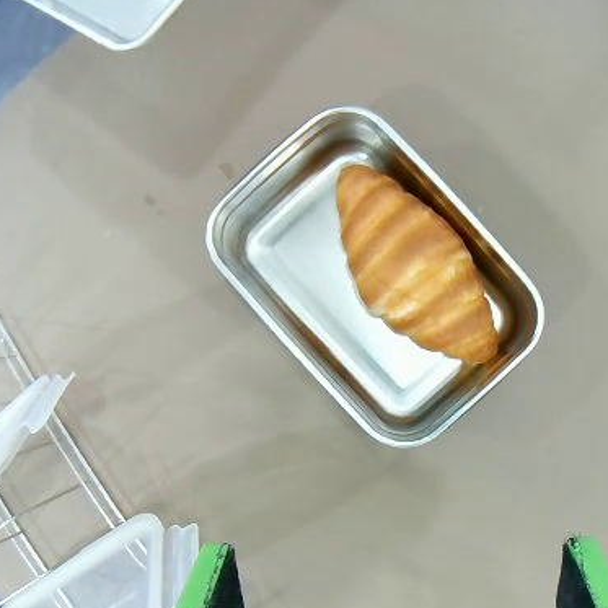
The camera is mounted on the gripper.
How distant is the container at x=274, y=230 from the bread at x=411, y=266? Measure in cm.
Roughly 10.3 centimeters in a straight line.
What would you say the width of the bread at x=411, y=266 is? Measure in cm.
My estimate is 6.9 centimeters.
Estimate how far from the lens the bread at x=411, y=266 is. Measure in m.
Maybe 0.335 meters.
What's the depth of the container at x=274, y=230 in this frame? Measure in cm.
Estimated at 37.7 centimeters.
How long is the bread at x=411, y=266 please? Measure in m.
I'd guess 0.137 meters.
